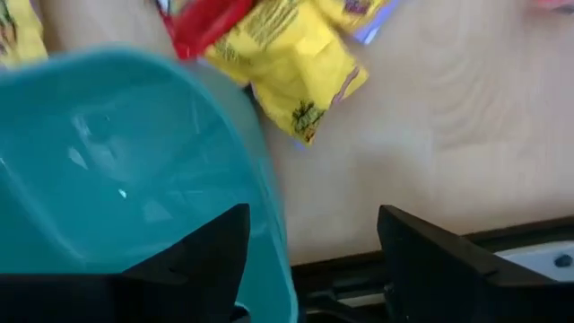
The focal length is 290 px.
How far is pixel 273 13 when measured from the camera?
125 millimetres

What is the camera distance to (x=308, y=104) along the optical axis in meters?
0.14

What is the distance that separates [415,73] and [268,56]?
79mm

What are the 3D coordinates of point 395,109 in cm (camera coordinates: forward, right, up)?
(16.1, 6.0, 3.0)

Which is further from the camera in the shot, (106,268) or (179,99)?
(106,268)

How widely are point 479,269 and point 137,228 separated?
0.601 feet

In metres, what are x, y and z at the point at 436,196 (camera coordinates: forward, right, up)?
(0.183, 0.094, -0.021)

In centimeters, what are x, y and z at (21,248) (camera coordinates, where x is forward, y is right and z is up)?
(16.2, -14.9, -4.7)

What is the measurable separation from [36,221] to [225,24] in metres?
0.16

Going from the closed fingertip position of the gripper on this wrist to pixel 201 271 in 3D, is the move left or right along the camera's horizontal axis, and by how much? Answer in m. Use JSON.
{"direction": "left", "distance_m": 0.029}

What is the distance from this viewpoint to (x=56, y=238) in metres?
0.18

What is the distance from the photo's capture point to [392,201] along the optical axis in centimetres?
18.6

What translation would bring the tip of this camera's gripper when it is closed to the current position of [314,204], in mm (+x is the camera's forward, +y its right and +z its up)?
(82, 7, -8)

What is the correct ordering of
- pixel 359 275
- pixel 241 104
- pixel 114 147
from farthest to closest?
pixel 359 275 → pixel 114 147 → pixel 241 104

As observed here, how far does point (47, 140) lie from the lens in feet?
0.52

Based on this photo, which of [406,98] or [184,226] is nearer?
[406,98]

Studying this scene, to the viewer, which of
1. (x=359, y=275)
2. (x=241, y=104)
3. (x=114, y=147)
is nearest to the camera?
(x=241, y=104)

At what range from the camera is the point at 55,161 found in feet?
0.54

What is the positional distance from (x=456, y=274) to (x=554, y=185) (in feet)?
0.54

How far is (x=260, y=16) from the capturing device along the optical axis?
4.97 inches

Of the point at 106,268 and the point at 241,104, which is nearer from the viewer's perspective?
the point at 241,104

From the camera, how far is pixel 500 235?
0.603 feet

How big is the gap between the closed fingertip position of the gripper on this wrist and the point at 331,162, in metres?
0.07

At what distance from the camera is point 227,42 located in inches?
5.21

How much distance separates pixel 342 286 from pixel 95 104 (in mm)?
184

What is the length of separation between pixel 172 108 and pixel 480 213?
19.8 cm

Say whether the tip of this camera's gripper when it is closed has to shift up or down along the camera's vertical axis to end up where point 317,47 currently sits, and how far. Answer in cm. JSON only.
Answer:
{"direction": "up", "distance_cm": 7.1}
